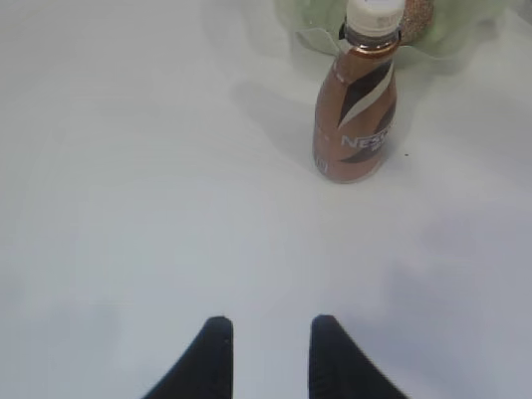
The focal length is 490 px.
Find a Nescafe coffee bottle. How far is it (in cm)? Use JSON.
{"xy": [357, 97], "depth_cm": 32.5}
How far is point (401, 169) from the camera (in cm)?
41.8
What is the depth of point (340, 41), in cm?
30.7
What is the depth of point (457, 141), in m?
0.428
